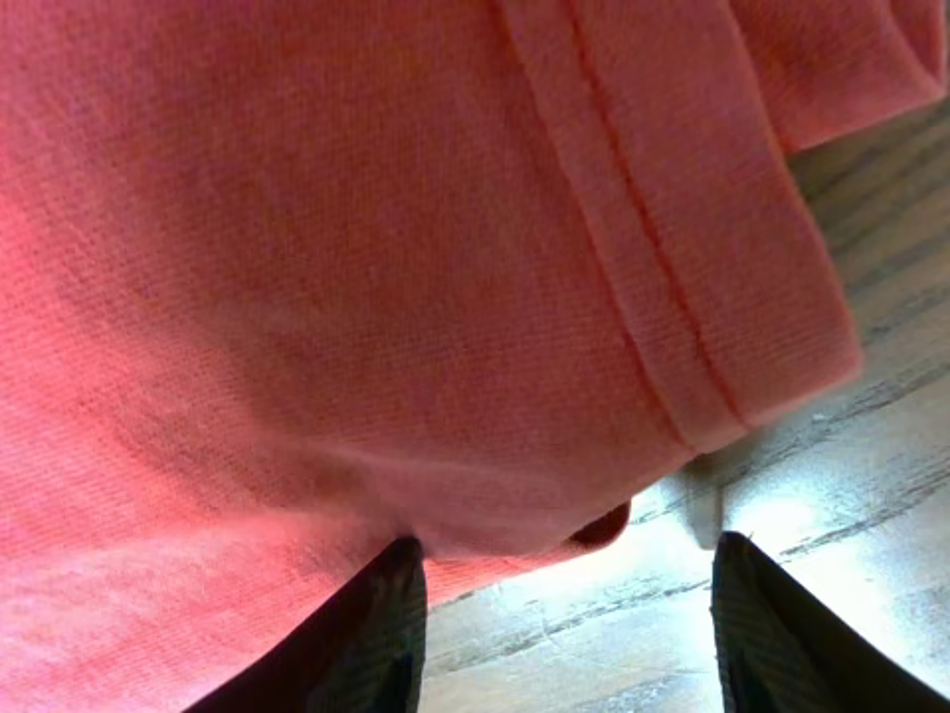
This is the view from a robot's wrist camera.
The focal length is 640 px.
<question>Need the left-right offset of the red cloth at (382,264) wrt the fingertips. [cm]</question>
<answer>left by 1.8</answer>
